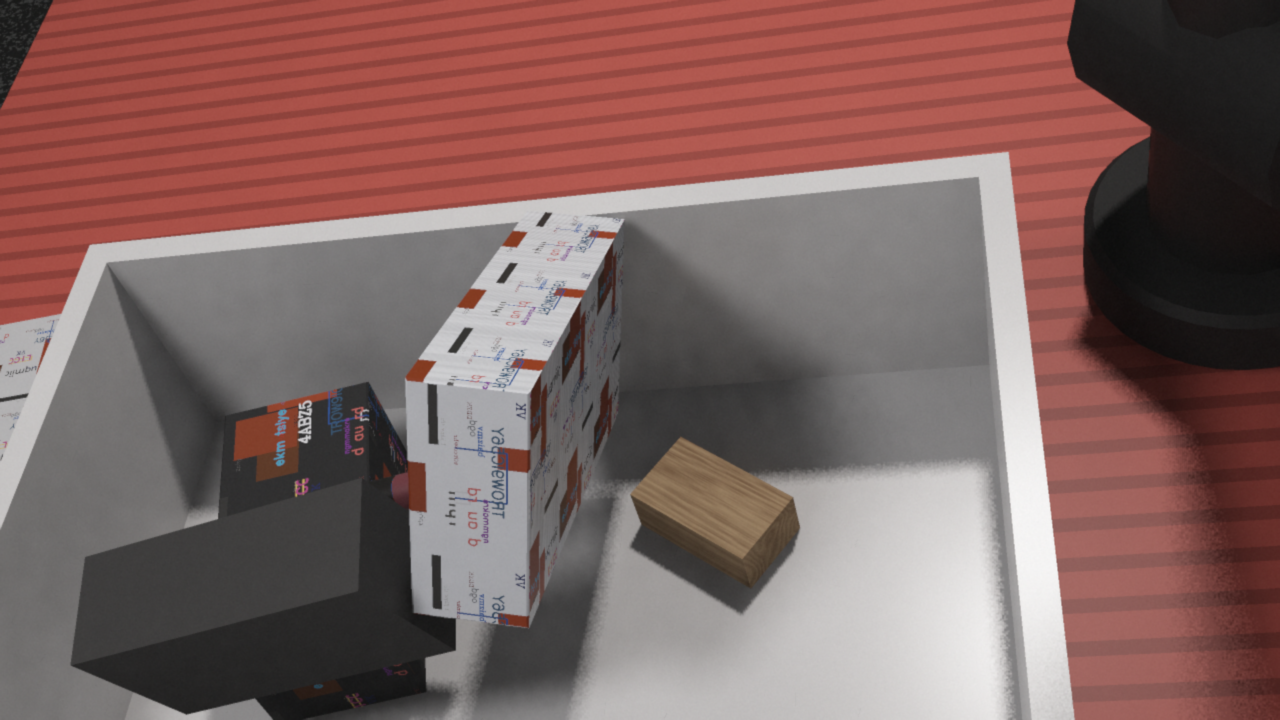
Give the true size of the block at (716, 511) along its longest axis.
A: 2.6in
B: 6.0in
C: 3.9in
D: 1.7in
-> A: 2.6in
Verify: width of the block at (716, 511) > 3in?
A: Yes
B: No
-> B: No
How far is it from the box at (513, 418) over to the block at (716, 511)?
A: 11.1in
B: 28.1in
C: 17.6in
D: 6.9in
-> D: 6.9in
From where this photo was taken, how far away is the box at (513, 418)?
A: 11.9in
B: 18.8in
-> B: 18.8in
